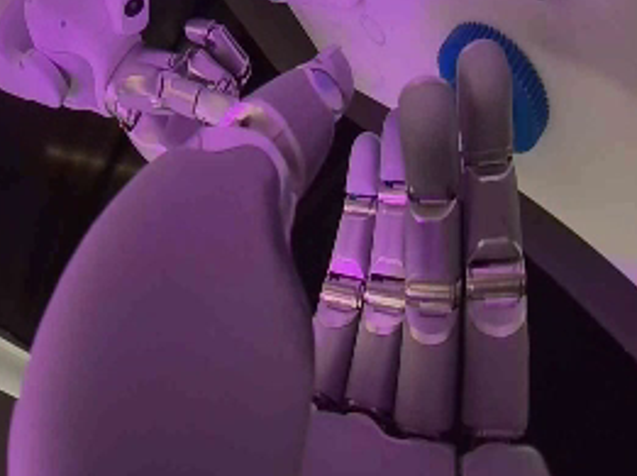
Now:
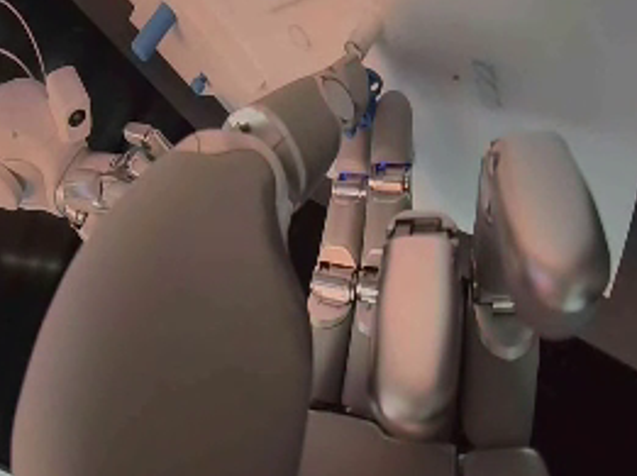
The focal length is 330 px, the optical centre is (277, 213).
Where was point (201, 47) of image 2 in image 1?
out of view
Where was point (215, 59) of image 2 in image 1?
out of view
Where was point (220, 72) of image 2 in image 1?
out of view
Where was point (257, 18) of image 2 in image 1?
out of view
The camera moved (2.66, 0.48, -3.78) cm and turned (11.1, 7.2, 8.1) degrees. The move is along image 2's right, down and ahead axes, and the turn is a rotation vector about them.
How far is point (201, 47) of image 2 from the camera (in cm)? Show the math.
Match in image 1: out of view, so can't triangulate
Depth by eye ≈ 24.5 cm
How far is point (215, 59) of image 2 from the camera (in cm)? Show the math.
Match in image 1: out of view, so can't triangulate
Depth by eye ≈ 24.7 cm
